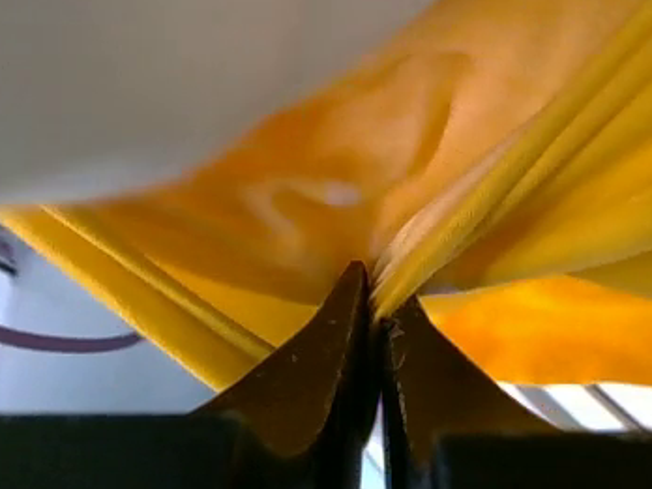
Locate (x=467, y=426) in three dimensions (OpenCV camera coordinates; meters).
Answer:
(0.015, 0.019, 0.076)

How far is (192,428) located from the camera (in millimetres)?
35

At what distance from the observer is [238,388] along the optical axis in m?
0.089

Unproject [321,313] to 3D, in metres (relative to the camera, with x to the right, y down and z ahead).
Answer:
(0.000, 0.011, 0.117)

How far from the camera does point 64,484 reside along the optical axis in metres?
0.034

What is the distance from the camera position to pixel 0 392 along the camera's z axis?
0.719 metres

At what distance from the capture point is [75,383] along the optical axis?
22.30 inches

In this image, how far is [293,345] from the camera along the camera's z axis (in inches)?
4.07

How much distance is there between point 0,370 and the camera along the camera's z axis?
28.45 inches

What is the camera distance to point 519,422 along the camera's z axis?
77 mm

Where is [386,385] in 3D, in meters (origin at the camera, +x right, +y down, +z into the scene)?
(0.008, 0.017, 0.089)

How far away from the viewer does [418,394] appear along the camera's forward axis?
0.281 feet
